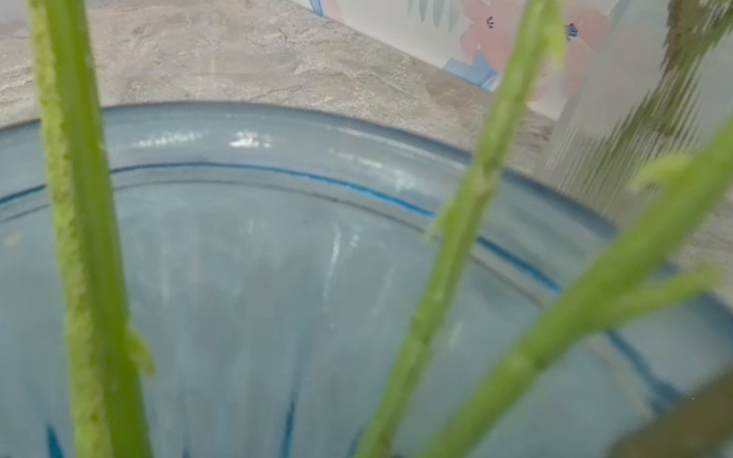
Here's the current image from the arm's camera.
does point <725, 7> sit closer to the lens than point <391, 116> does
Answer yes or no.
Yes.
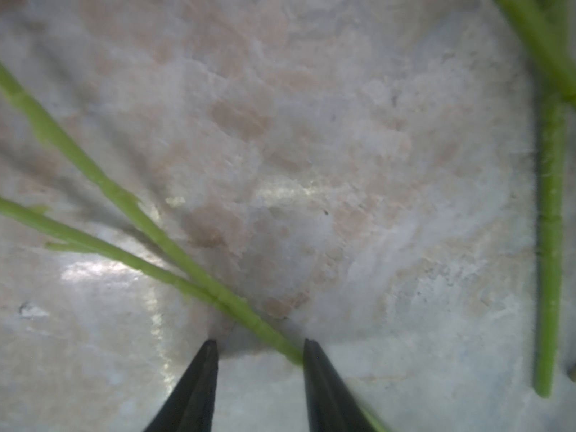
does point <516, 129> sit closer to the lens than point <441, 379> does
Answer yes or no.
Yes.
